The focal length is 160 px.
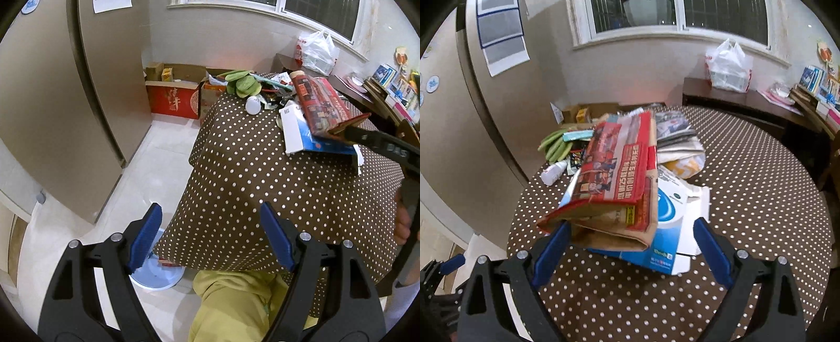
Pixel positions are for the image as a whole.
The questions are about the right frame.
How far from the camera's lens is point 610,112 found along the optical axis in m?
1.282

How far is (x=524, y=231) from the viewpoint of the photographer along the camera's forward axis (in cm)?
18.5

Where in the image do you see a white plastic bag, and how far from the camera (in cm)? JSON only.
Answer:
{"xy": [730, 66], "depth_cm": 59.3}

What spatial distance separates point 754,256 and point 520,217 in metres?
0.323

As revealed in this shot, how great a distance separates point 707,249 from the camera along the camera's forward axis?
0.279 feet

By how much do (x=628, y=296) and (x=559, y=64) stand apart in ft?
5.081

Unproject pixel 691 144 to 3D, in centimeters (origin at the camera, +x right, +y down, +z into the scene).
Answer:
(7.9, -4.1, 19.6)

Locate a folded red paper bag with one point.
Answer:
[619, 179]

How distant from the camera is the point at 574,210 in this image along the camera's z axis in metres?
0.106

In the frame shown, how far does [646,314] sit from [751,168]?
0.264 metres

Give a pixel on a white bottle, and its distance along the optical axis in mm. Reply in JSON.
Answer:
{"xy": [554, 171], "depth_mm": 238}

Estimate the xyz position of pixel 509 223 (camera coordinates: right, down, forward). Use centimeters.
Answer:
(-73.3, 28.1, 74.3)

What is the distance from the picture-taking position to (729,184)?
0.205 metres

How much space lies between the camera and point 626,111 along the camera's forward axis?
1060 mm

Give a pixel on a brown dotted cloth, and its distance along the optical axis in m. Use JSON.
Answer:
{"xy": [748, 184], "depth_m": 0.202}

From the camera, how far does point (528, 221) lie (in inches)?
7.76

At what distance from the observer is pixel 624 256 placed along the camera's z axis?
0.124 m

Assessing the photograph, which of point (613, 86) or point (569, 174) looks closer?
point (569, 174)

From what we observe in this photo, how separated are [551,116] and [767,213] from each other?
119.8 centimetres

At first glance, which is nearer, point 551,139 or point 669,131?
point 669,131

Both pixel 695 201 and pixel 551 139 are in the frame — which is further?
pixel 551 139
